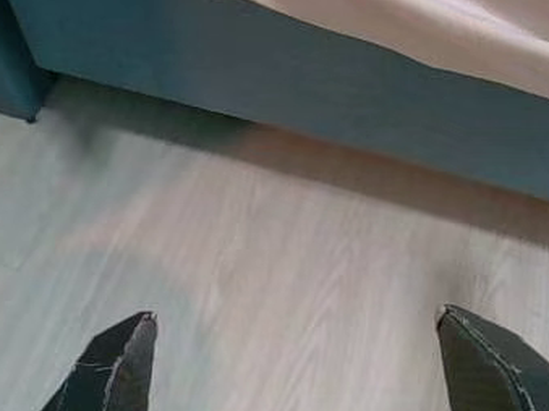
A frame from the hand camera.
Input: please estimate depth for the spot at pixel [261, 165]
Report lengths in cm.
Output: It's 84.9cm away.
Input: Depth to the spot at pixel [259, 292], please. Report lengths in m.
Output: That's 0.762m.
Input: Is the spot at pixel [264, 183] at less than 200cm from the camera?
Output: Yes.
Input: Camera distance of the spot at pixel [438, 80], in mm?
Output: 583mm.
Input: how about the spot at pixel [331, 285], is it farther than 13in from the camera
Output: Yes.
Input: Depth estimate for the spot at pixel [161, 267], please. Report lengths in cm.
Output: Looks like 78.1cm.
